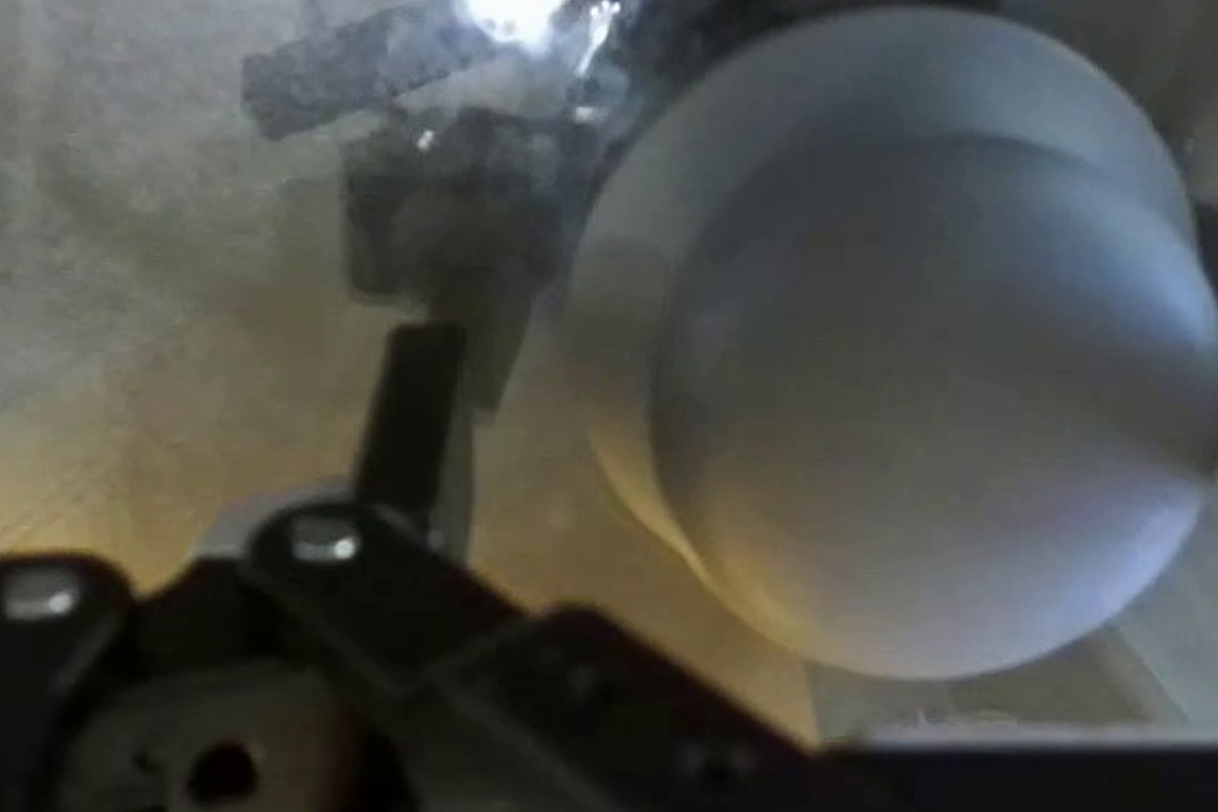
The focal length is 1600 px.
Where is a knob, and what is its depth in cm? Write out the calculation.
Pixel: (939, 402)
Opposite edges: (940, 140), (940, 675)
Apparent span = 675 - 140 = 535 px
True span ≈ 4.5 cm
Distance from the camera = focal length · true span / apparent span = 1600 · 4.5 / 535 = 13.5 cm
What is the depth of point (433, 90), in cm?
18.7
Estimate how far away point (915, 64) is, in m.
0.142
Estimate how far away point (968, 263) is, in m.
0.130
